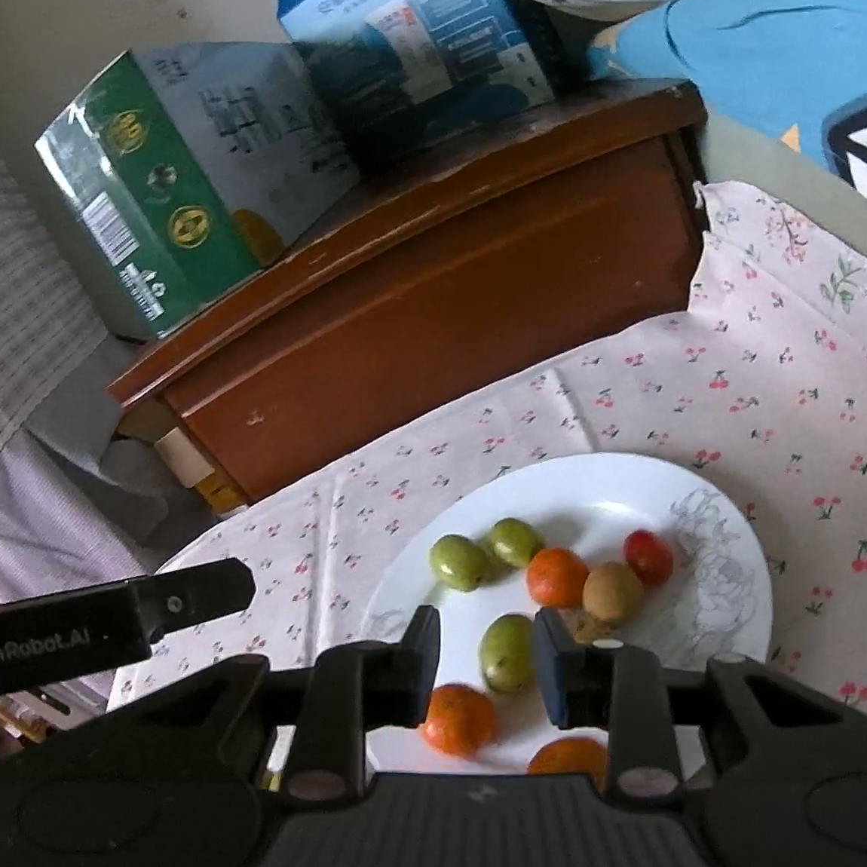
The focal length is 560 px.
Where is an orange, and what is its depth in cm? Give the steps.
Position in the image: (557, 574)
Opposite edges: (526, 573), (584, 582)
Span in the image = sqrt((584 - 526)^2 + (582 - 573)^2) = 59 px
True span ≈ 2.7 cm
Distance = focal length * true span / span in the image = 560 * 2.7 / 59 = 25.6 cm
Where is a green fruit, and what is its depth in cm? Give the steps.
Position in the image: (507, 666)
Opposite edges: (505, 615), (507, 694)
Span in the image = sqrt((507 - 505)^2 + (694 - 615)^2) = 79 px
True span ≈ 3.4 cm
Distance = focal length * true span / span in the image = 560 * 3.4 / 79 = 24.1 cm
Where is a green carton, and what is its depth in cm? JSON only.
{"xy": [197, 156], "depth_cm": 28.4}
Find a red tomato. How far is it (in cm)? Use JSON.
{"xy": [645, 551], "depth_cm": 23.8}
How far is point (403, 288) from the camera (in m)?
0.369
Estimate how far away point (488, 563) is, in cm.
28.9
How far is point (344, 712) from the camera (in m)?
0.072
